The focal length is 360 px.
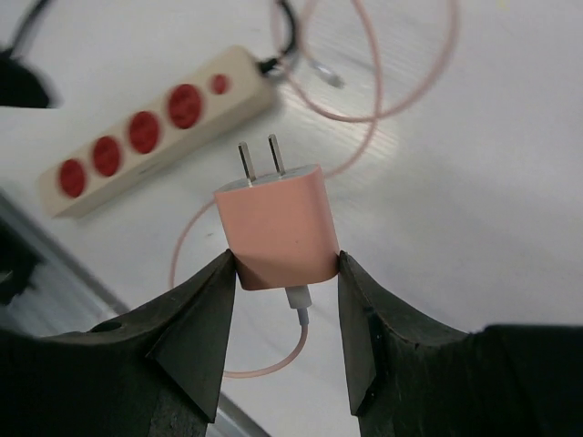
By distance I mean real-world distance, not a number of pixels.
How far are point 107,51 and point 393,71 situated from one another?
0.28m

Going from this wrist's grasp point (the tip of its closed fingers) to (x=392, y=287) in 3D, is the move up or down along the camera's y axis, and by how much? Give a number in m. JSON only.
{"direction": "down", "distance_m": 0.034}

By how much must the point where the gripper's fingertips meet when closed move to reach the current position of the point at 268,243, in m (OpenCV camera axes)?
(-0.006, -0.008, -0.012)

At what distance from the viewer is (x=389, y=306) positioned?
89 mm

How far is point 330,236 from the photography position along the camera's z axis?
138mm

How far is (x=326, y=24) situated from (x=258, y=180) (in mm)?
195

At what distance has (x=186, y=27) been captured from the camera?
0.32 meters

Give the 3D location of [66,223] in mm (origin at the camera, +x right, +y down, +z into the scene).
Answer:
(-242, 7, 370)

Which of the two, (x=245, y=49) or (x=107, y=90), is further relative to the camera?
(x=107, y=90)

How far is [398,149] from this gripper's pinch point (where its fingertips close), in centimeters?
15.5

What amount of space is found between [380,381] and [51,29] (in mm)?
472

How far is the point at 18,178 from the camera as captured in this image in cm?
39.2

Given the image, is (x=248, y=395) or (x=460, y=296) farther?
(x=248, y=395)

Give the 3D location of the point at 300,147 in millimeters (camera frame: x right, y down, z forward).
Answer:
(1, -56, 288)

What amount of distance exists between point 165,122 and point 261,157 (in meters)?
0.09

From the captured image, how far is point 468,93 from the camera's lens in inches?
9.77

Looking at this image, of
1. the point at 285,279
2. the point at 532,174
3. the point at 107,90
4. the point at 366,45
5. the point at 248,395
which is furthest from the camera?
the point at 107,90

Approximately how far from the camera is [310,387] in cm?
28.7

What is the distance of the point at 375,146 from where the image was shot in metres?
0.27

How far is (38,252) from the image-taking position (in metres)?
0.38

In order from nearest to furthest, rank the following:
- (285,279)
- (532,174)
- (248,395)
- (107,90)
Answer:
(285,279) < (532,174) < (248,395) < (107,90)

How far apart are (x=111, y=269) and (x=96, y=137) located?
0.13 meters

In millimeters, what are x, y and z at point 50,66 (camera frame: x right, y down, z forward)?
(-263, -159, 375)

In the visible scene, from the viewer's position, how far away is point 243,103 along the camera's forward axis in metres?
0.28

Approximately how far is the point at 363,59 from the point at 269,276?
0.665ft

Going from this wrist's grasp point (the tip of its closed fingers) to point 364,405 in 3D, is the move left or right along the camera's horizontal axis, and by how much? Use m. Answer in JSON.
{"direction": "right", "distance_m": 0.021}
